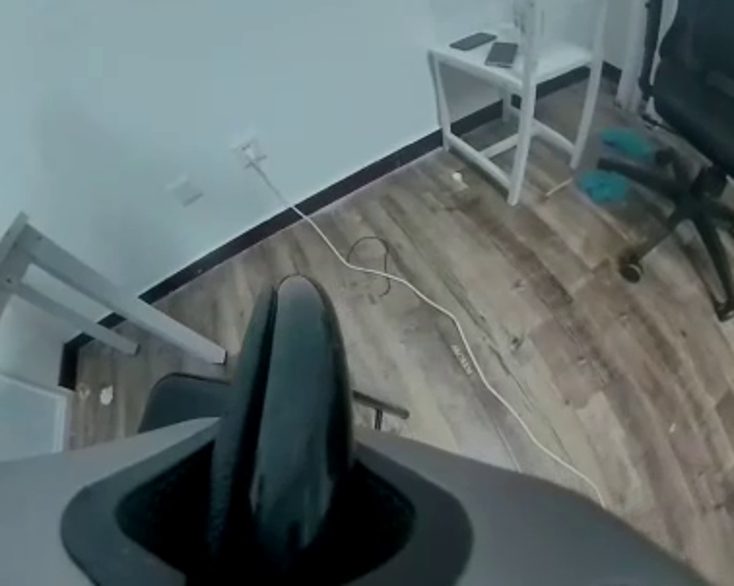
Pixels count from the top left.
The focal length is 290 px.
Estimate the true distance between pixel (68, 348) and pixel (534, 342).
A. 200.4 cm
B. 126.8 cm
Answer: A
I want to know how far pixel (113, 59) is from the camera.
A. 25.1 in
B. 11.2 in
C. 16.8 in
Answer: C
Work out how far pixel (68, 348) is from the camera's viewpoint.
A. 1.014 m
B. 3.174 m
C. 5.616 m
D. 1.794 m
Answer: A
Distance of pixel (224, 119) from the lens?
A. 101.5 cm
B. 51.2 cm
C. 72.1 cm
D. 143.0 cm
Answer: C
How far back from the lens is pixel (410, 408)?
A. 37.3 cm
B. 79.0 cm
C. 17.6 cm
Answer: B
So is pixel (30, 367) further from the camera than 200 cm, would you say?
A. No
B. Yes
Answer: A
